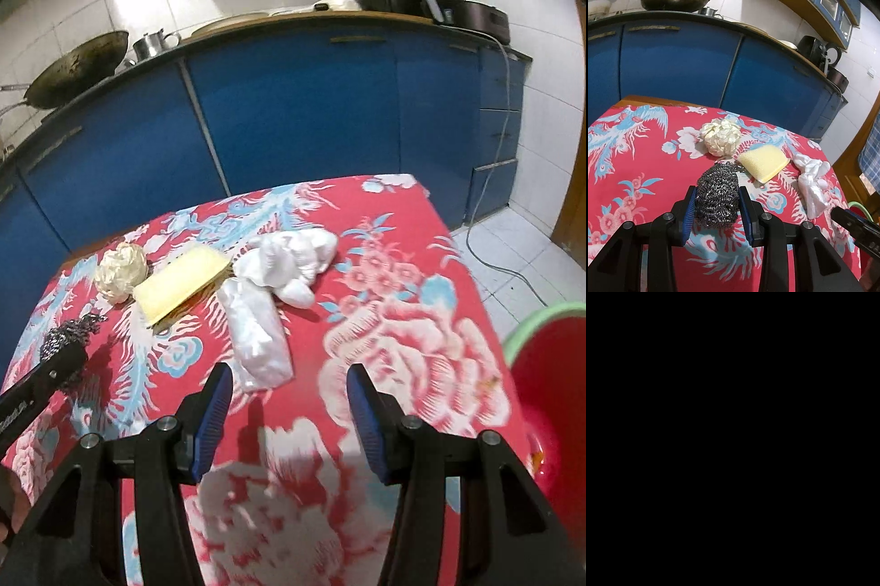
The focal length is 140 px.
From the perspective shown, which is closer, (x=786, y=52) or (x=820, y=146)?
(x=786, y=52)

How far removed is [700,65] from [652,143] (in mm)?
336

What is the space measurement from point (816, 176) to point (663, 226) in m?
0.225

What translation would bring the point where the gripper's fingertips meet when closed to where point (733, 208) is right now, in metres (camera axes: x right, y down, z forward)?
(0.014, 0.005, -0.029)

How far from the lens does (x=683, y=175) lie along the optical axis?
6.42 inches

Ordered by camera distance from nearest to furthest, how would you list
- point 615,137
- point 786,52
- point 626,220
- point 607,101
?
1. point 626,220
2. point 615,137
3. point 607,101
4. point 786,52

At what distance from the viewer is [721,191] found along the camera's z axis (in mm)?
101

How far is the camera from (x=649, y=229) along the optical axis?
60 millimetres

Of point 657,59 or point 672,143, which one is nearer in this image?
point 672,143

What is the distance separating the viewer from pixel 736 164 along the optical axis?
206 millimetres

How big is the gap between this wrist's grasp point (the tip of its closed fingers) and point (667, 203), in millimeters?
61

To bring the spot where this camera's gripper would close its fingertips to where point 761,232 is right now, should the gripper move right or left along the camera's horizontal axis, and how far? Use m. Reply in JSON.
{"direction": "right", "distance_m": 0.030}

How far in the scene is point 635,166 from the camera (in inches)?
5.74

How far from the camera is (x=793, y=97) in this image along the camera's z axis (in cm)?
67.7

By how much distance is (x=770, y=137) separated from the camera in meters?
0.302

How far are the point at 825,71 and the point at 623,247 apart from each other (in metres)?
1.184

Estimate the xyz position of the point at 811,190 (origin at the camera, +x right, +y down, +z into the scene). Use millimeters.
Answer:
(118, 64, 177)

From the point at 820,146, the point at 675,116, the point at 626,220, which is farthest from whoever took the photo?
the point at 820,146

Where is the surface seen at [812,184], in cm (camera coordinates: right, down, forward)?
(12.2, 5.6, 18.3)

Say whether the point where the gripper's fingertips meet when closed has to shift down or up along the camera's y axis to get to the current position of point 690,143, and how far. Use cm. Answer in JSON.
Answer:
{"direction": "up", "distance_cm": 4.7}

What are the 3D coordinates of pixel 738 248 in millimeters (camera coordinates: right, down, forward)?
(8, 106, 116)

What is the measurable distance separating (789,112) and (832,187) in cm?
59.4

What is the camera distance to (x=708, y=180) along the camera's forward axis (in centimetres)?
10.7

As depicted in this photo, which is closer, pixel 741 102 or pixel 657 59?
pixel 657 59

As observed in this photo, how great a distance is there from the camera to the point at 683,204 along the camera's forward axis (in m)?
0.081

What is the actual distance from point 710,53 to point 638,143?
1.202 feet

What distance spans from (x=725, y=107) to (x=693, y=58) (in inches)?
9.65
